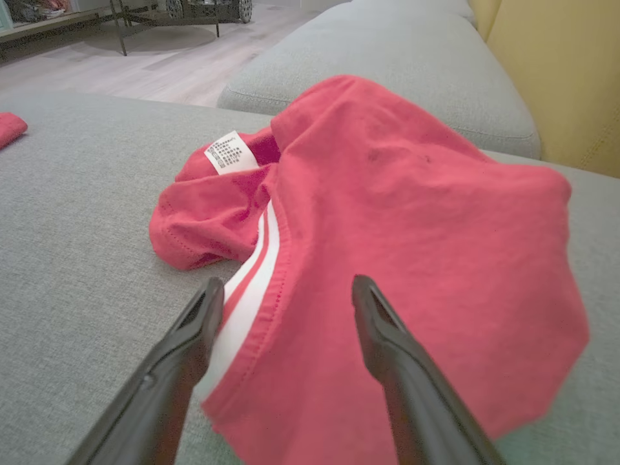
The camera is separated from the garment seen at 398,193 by 13.2cm.
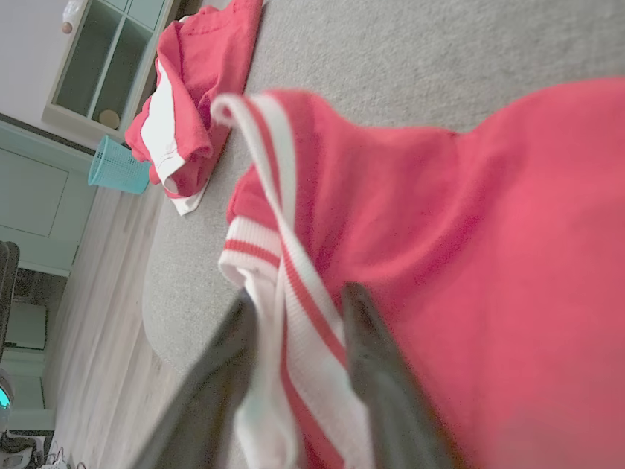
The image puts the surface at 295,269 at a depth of 9.2cm.
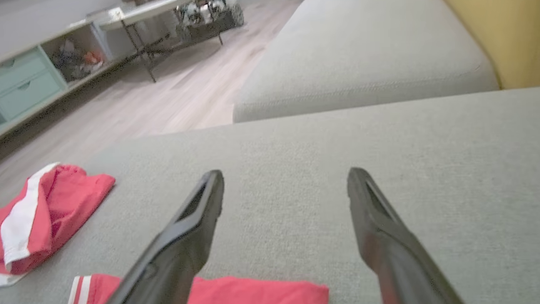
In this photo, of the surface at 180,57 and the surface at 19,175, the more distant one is the surface at 180,57.
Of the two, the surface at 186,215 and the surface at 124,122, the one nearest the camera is the surface at 186,215.
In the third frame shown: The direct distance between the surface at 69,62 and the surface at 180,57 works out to 84.9cm.
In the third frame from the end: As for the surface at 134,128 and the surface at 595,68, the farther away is the surface at 595,68.
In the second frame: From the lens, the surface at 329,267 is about 10.0cm away.
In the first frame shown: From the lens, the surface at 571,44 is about 54.9cm away.
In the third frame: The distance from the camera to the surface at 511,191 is 26.7cm.
